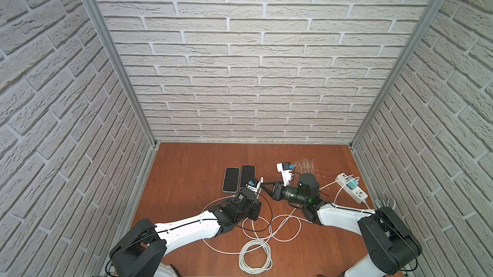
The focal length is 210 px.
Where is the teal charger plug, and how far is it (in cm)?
(352, 184), 97.5 cm
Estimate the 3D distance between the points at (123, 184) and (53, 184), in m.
0.369
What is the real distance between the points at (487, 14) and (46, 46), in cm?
121.4
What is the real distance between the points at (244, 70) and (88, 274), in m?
1.009
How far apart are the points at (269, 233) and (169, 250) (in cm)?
51.1
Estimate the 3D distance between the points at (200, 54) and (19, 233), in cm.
81.3
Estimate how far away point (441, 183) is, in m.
0.714
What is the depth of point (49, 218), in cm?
59.8
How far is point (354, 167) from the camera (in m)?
1.134
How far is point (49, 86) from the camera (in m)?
0.582
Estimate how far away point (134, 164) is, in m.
1.075
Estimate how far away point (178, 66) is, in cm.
92.0
